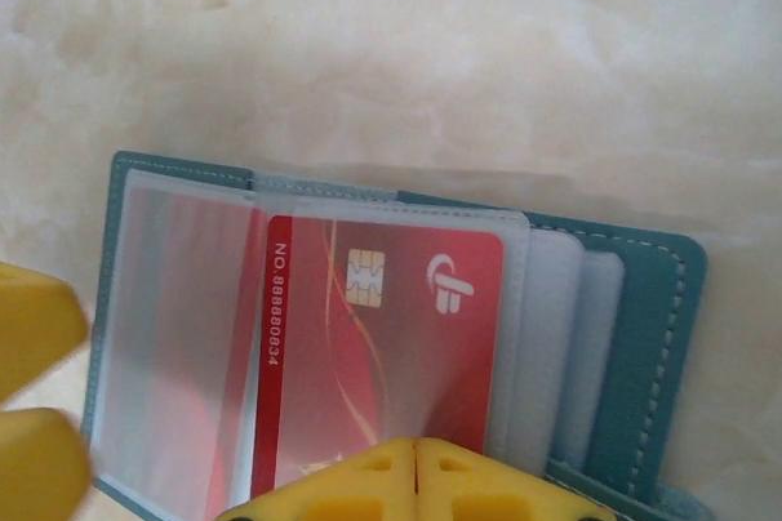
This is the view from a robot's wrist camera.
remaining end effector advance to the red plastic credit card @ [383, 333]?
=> 14 mm
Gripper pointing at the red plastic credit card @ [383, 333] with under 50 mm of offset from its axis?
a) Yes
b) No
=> a)
